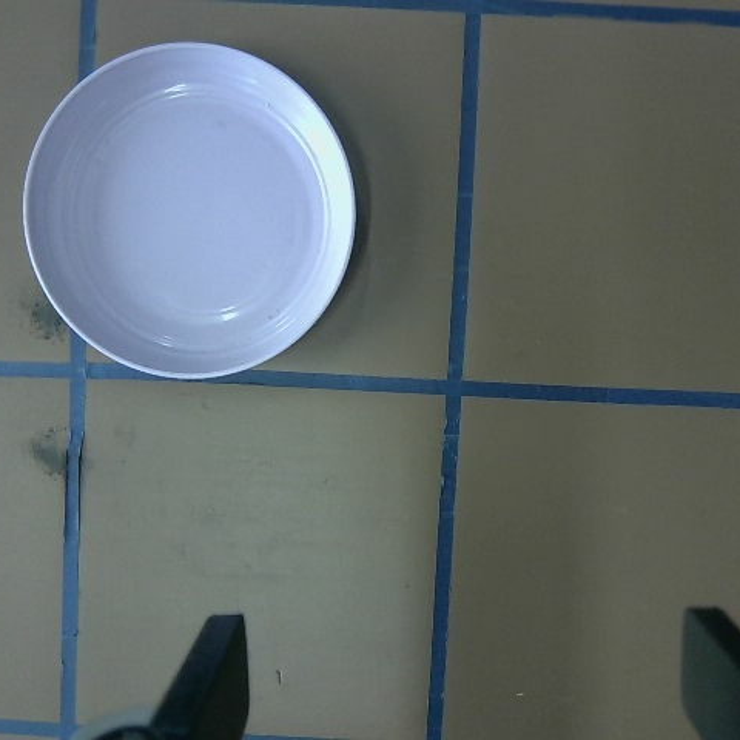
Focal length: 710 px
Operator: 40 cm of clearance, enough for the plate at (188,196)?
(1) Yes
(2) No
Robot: (1) Yes
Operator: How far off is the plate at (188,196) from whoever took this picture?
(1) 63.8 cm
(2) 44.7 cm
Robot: (2) 44.7 cm
